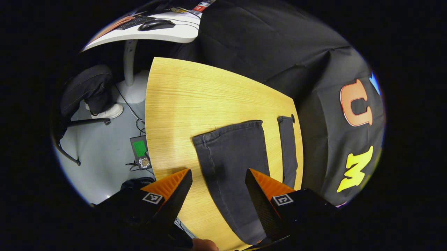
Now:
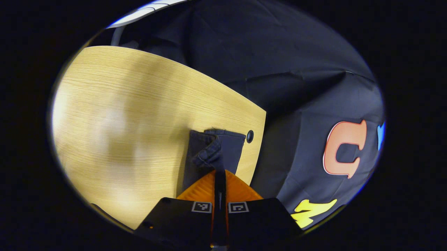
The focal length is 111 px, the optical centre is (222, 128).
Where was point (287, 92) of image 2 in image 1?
[300, 80]
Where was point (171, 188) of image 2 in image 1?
[276, 162]
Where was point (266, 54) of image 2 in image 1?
[274, 55]
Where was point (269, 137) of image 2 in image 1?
[303, 116]
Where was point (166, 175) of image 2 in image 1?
[273, 152]
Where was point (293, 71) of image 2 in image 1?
[297, 63]
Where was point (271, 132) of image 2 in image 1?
[303, 112]
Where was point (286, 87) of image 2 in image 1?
[297, 76]
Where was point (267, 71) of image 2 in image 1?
[279, 68]
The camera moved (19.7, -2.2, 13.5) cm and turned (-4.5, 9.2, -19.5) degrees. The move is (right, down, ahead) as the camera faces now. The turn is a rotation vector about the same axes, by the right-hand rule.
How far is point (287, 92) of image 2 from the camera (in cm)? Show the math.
Match in image 1: (300, 80)
Lens distortion: too large to triangulate
Estimated depth ≈ 47.7 cm
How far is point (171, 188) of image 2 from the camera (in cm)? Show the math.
Match in image 1: (276, 162)
Lens distortion: too large to triangulate
Estimated depth ≈ 21.4 cm
